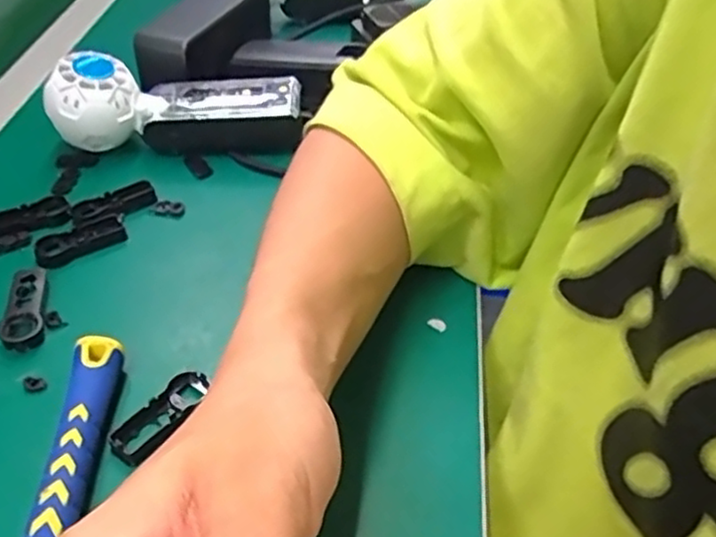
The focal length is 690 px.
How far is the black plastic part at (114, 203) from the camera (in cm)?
44.0
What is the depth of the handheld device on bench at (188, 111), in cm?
47.7
